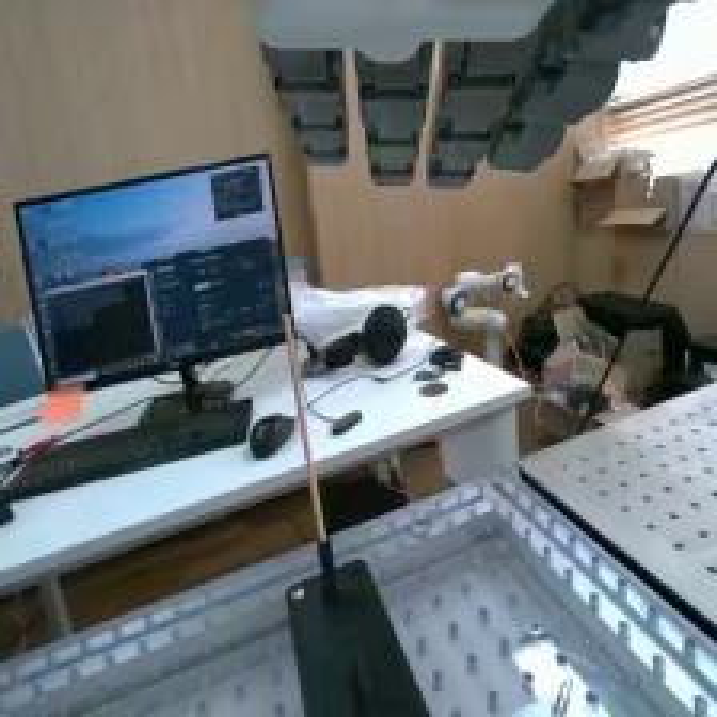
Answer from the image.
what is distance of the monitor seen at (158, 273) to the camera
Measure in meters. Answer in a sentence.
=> Relative to the camera, the monitor seen at (158, 273) sits at a depth of 0.974 m.
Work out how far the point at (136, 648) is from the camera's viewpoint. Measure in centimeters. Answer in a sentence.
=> The range from the camera to the point at (136, 648) is 35.0 cm.
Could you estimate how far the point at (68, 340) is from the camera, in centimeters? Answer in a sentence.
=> Looking through the camera, the point at (68, 340) is about 95.5 cm away.
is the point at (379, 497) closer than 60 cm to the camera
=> No
